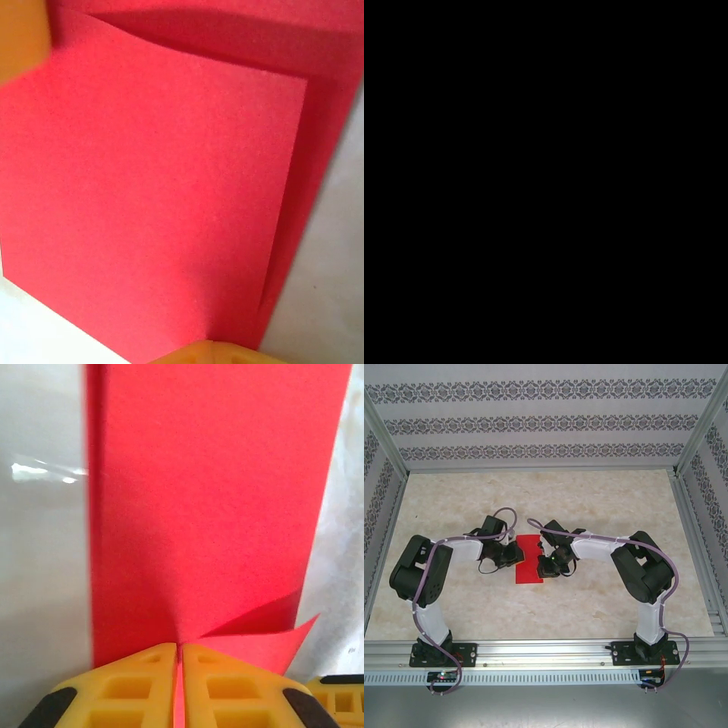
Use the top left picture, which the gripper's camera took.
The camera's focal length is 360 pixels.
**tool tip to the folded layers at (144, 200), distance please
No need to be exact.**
0.05m

